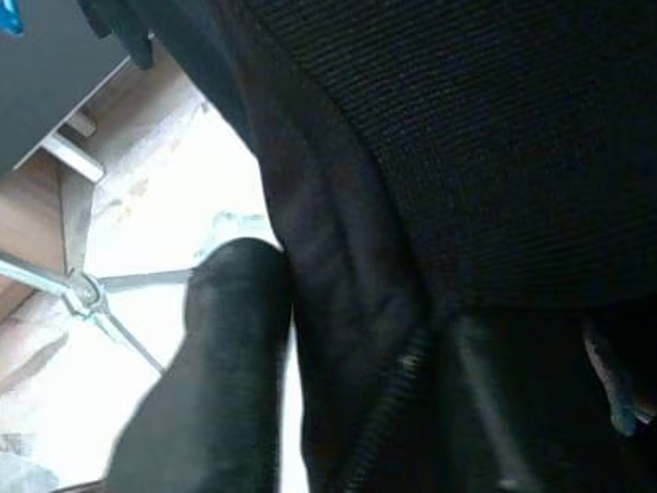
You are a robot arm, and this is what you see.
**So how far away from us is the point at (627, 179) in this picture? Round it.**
7 cm

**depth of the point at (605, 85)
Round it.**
6 cm

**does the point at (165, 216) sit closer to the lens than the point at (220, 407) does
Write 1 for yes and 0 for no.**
0

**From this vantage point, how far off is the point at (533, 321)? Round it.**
7 cm

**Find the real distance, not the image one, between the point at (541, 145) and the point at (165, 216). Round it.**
127 cm

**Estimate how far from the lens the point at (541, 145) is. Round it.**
7 cm

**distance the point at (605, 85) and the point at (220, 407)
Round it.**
5 cm

